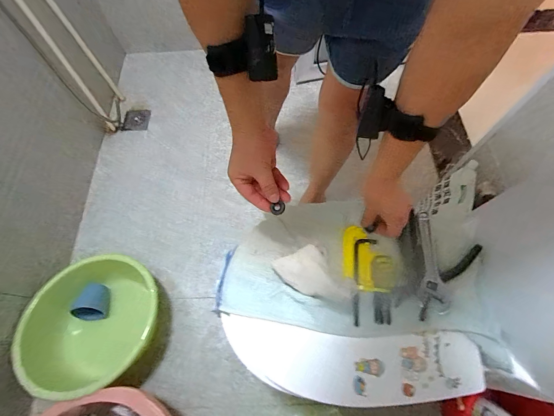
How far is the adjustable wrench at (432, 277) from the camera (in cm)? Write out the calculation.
Opposite edges: (422, 209), (424, 319)
Actual span parallel to the image plane ≈ 19.3 cm
Span in the image = √((424 − 422)² + (319 − 209)²) = 110 px
Focal length ≈ 280 px
Distance = focal length × actual span / span in the image = 280 × 19.3 / 110 = 49.1 cm
